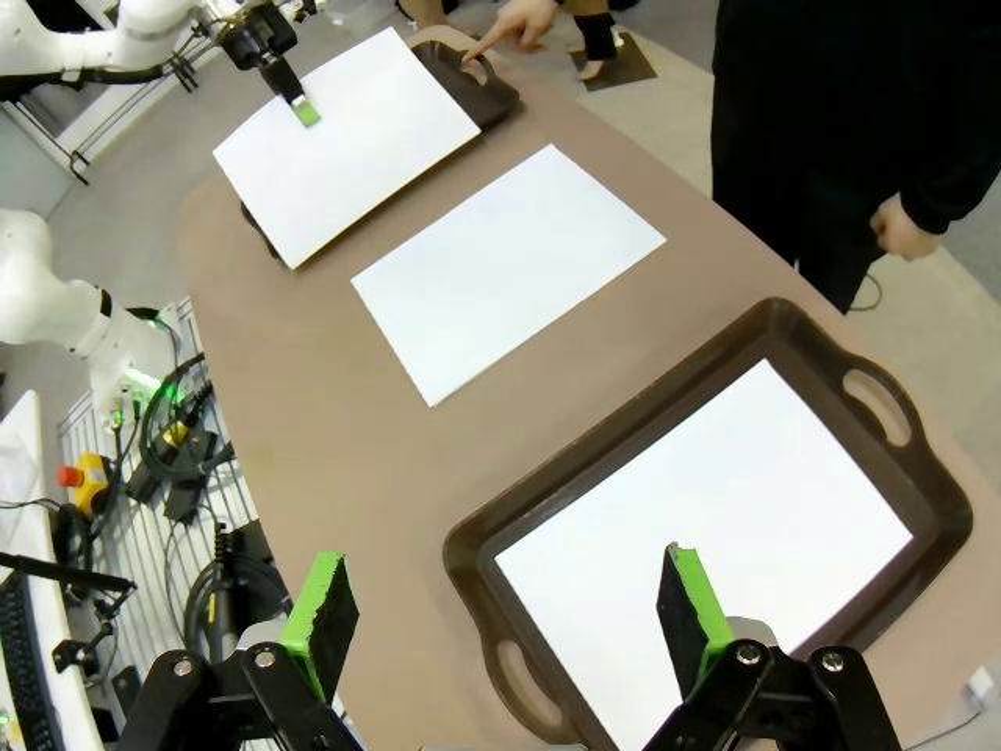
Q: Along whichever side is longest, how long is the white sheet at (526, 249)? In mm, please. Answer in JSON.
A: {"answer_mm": 295}
